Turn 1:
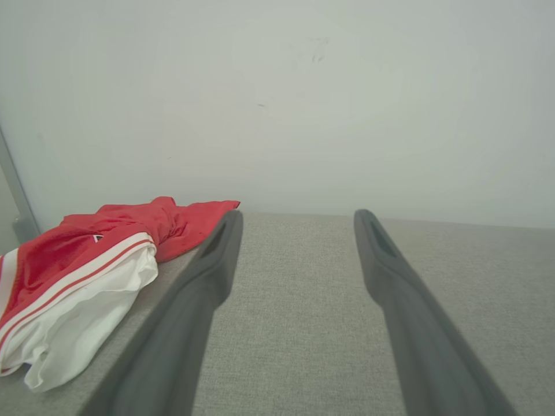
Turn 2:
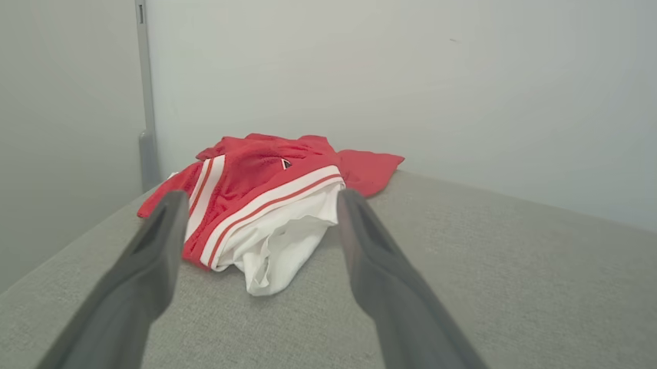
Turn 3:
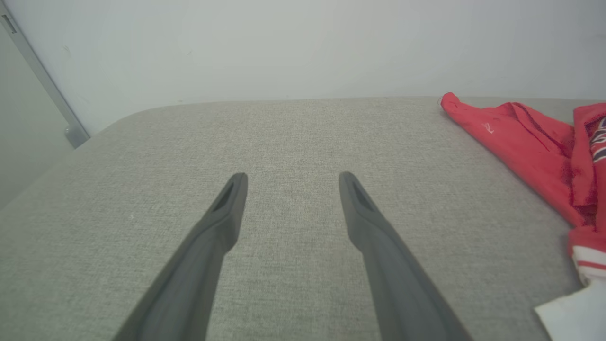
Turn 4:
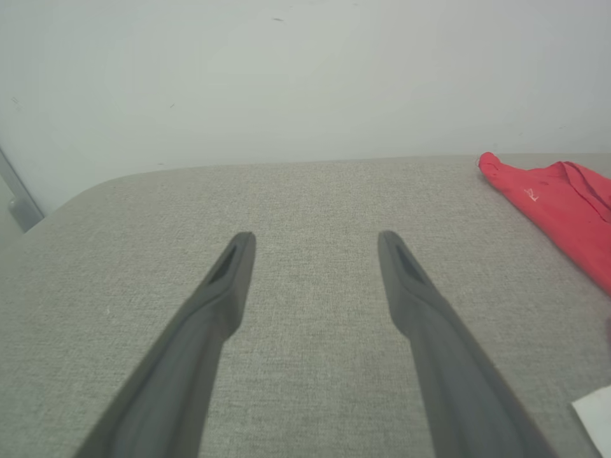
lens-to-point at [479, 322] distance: 7.3 in
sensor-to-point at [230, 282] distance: 3.3 in
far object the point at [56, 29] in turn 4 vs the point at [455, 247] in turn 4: the point at [56, 29] in turn 4
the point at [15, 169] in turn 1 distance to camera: 28.7 in
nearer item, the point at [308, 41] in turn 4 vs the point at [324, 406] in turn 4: the point at [324, 406] in turn 4
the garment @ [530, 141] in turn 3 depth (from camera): 8.7 in
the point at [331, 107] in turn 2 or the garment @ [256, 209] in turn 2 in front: the garment @ [256, 209] in turn 2
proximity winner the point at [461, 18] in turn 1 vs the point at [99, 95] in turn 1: the point at [461, 18] in turn 1
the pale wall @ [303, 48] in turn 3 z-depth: 19.1 in
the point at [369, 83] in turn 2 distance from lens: 26.5 in
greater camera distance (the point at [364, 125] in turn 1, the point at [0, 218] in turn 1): the point at [0, 218] in turn 1
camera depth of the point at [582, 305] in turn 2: 12.8 in
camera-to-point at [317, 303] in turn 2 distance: 11.5 in
